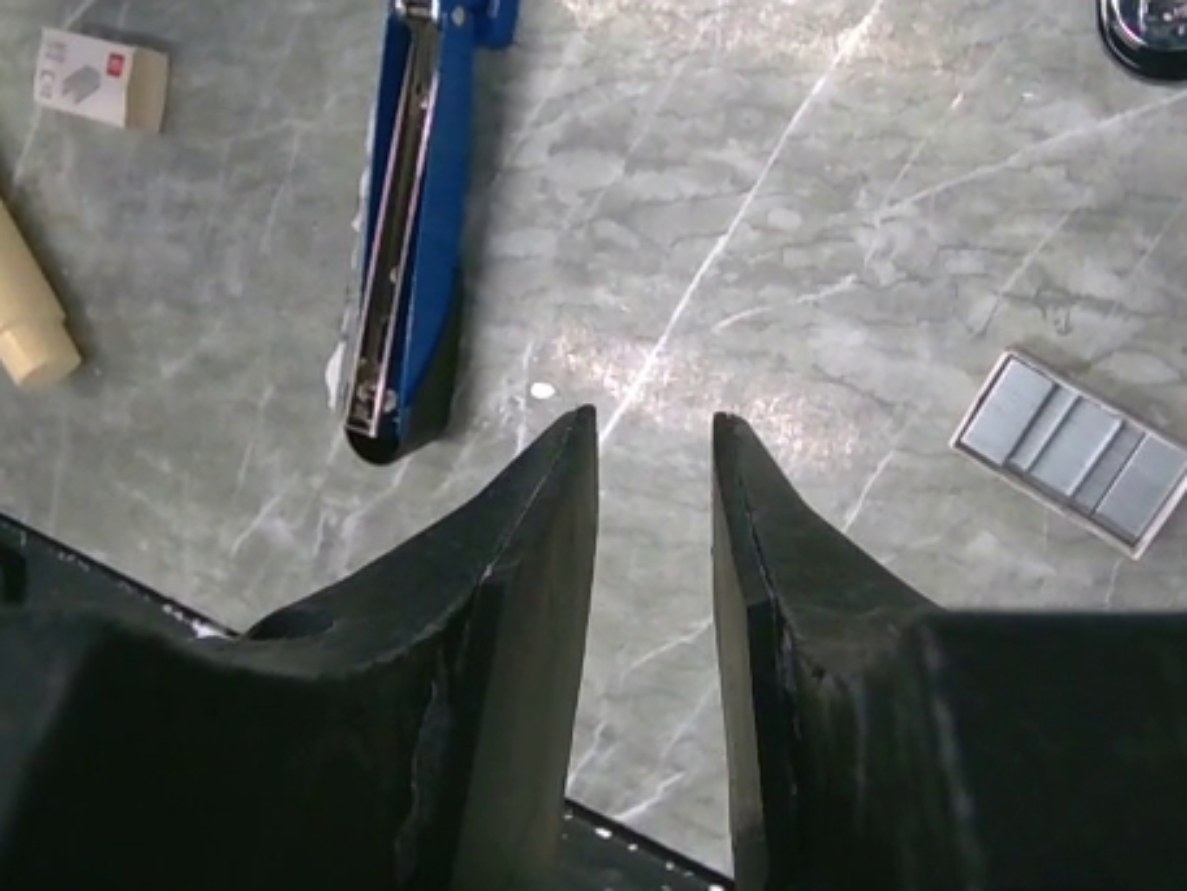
Could you tell me whether the small box seen at (97, 79) would fit into a gap 70 millimetres wide?
yes

what depth is the small box seen at (97, 79) at
I need it in mm.
383 millimetres

